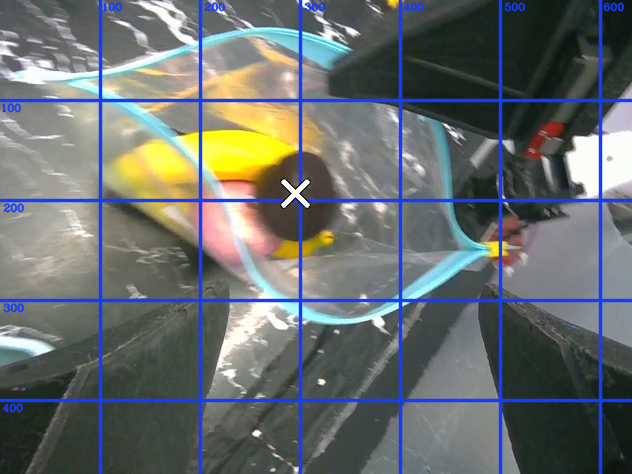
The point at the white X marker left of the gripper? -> Yes
